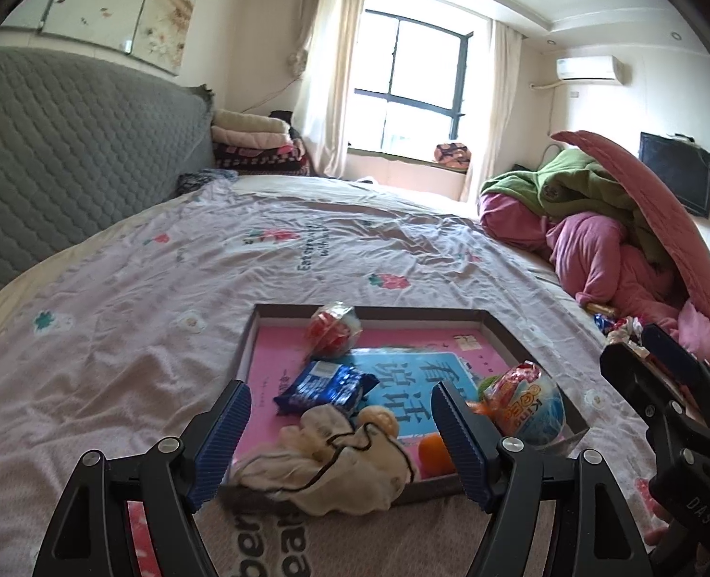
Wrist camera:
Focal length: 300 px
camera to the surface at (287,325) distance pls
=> About 33.9cm.
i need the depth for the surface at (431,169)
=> About 281.4cm.
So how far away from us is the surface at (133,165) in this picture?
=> About 73.3cm.
